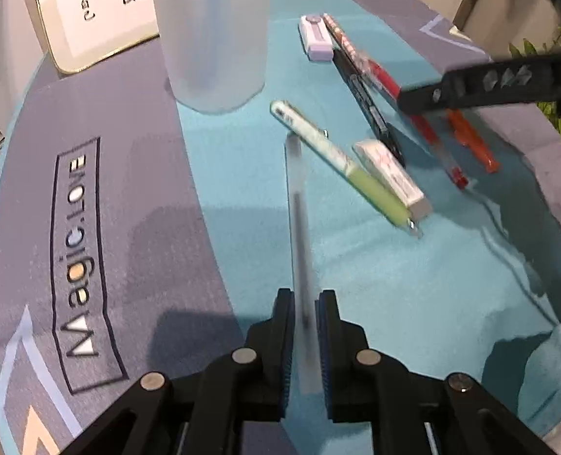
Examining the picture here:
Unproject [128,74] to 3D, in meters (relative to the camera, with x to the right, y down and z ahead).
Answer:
(-0.137, -0.133, 0.214)

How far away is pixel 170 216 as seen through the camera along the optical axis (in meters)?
0.155

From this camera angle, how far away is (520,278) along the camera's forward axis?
0.145 metres

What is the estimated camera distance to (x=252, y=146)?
181mm

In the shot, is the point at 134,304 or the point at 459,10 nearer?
the point at 134,304

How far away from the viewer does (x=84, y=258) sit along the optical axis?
140 millimetres

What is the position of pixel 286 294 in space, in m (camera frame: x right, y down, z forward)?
(0.002, 0.026, 0.113)

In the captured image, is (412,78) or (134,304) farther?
(412,78)

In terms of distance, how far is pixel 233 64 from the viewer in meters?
0.163

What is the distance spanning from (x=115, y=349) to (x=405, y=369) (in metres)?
0.126

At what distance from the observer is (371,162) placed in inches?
6.72

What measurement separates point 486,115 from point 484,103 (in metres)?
0.172

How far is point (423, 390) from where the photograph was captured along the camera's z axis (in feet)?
0.211

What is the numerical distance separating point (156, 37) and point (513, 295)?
377mm

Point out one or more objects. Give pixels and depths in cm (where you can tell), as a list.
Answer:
- green pen (343, 163): 16.8 cm
- frosted cup (211, 37): 13.9 cm
- clear pen (296, 208)
- eraser (394, 178): 16.3 cm

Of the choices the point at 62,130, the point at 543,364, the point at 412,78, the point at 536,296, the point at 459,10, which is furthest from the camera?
the point at 459,10

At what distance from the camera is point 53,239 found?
0.470ft

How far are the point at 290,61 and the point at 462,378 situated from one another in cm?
25.0
